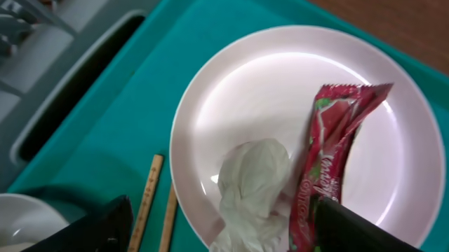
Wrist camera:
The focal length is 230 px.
remaining TCP advance to the red snack wrapper = 5.1 centimetres
the large white plate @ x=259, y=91 left/right of gripper = right
the white crumpled scrap lateral side relative to the gripper = right
wrist image vertical delta from the gripper's centerline to the large white plate = up by 2.2 centimetres
